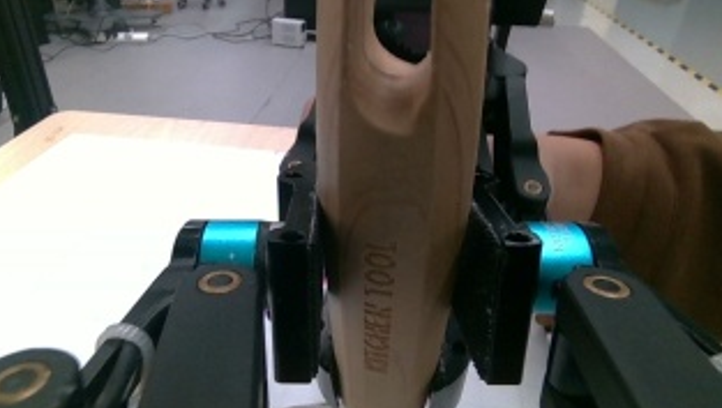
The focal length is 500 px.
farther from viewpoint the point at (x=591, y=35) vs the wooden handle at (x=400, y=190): point at (x=591, y=35)
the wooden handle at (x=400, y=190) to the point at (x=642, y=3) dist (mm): 5145
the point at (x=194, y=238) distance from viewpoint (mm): 85
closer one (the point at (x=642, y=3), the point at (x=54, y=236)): point at (x=54, y=236)
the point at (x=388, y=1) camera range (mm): 155
